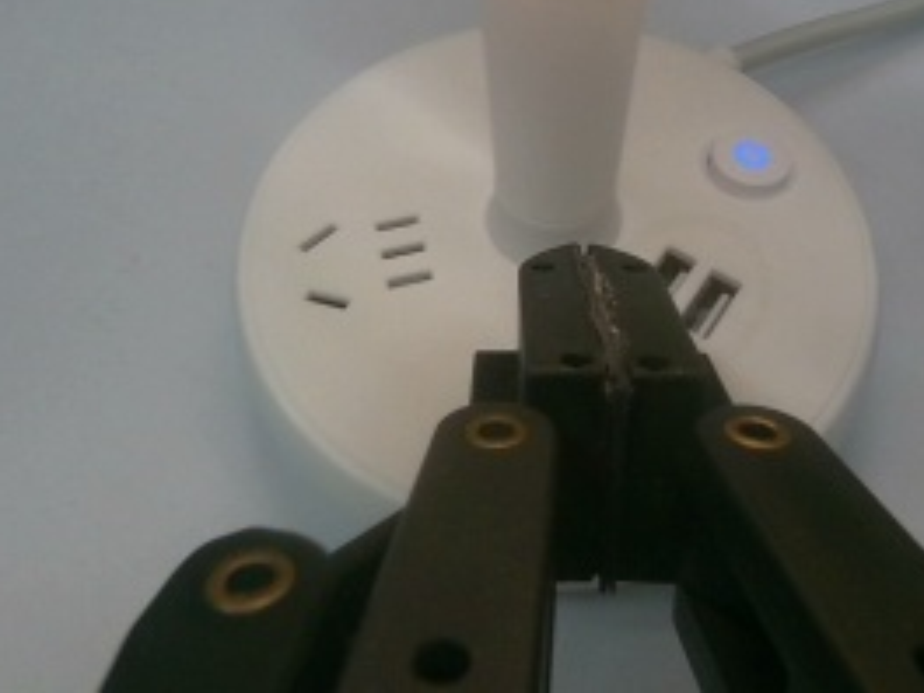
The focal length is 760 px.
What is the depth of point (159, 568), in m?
0.132
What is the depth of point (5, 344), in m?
0.158
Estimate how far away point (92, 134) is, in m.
0.192
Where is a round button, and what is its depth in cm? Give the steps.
Position in the image: (747, 159)
Edges: (708, 164), (789, 164)
Size in the image = 789 − 708 = 81 px
True size ≈ 1.5 cm
Depth = focal length × true size / size in the image = 760 × 1.5 / 81 = 14.1 cm
